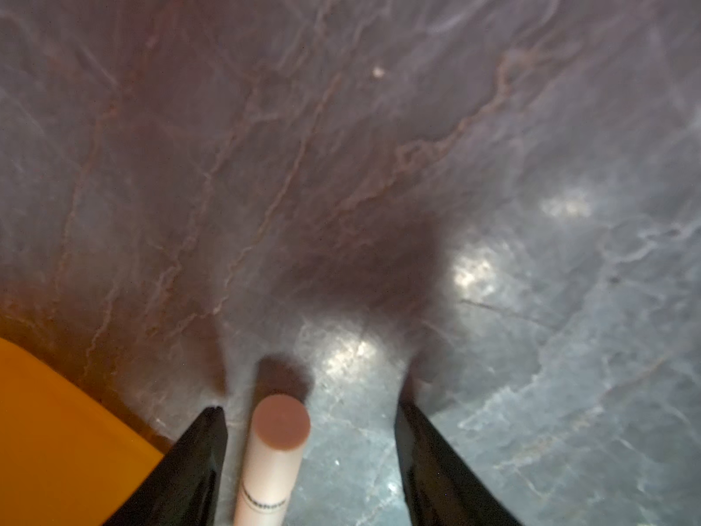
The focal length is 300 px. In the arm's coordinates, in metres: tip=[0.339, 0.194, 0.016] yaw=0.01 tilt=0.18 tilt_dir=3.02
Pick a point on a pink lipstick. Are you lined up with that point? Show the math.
Pink lipstick: pixel (277, 447)
Going straight down, the gripper lands at: (309, 425)
Error right in the picture ≈ -0.007 m
Error up in the picture ≈ 0.004 m
Picture right, in the arm's axes = (cos(yaw), sin(yaw)) = (cos(0.01), sin(0.01)) = (1.000, 0.010)
Picture up, in the arm's axes = (-sin(yaw), cos(yaw)) = (-0.010, 1.000)
Move = error right * picture right + error up * picture up = -0.007 * (1.000, 0.010) + 0.004 * (-0.010, 1.000) = (-0.007, 0.004) m
Target = tip + move = (0.339, 0.194) + (-0.007, 0.004) = (0.332, 0.198) m
Distance to move = sqrt((-0.007)^2 + 0.004^2) = 0.008 m
Lined up (within 0.02 m)? 0.008 < 0.02, so yes
